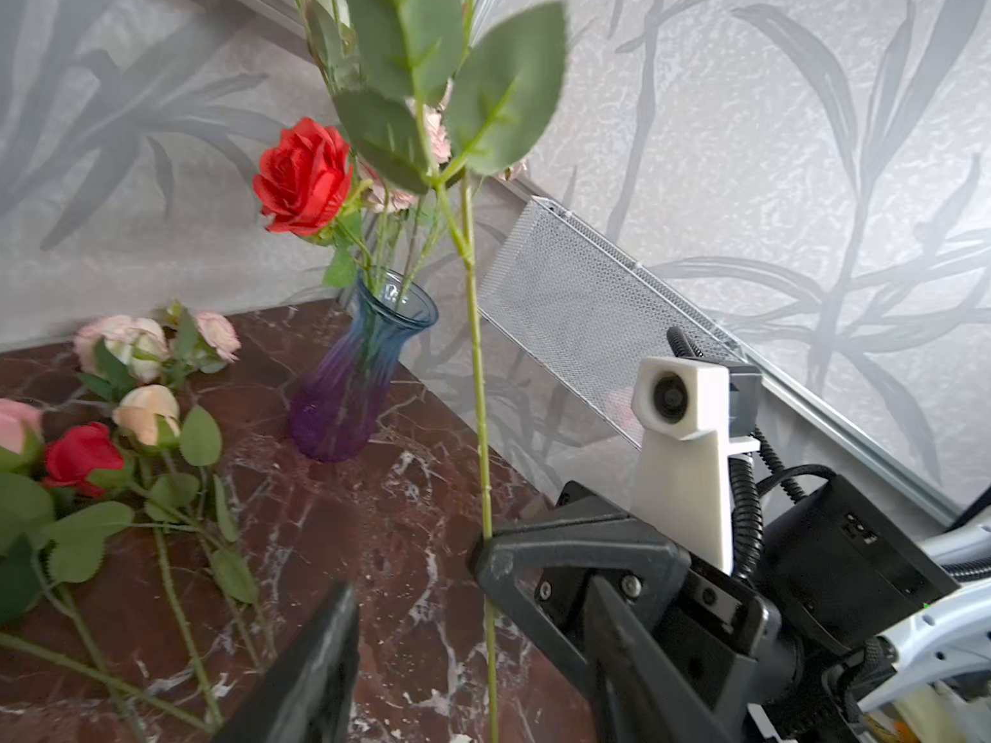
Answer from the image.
* **approach-axis distance from the fingertips to the thick green stem @ (161, 546) (centimetres):** 20.3
* **the thick green stem @ (161, 546) L/R of the gripper:** left
* **fingertip distance (the purple vase @ (337, 401)) (centimetres):** 44.8
* **lateral correction for the rose stem @ (62, 589):** left
* **axial distance tip to the rose stem @ (62, 589) (centimetres):** 15.5
